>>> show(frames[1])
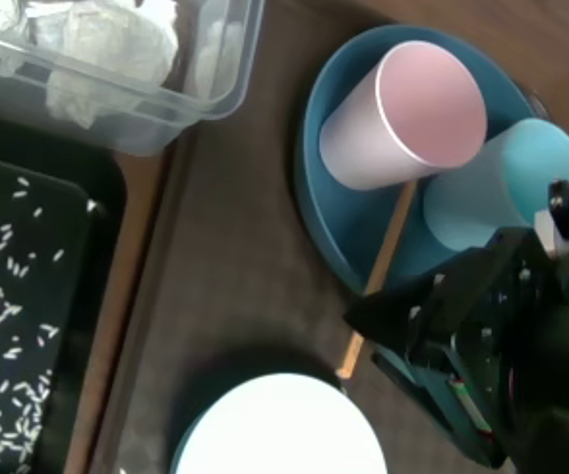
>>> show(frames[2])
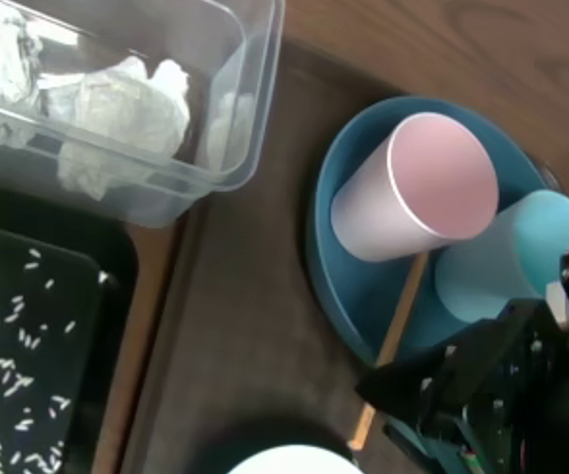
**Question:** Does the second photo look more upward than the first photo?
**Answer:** Yes

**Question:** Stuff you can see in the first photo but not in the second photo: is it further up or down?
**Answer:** Down

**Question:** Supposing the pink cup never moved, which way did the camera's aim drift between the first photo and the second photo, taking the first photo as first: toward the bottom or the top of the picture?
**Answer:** The top

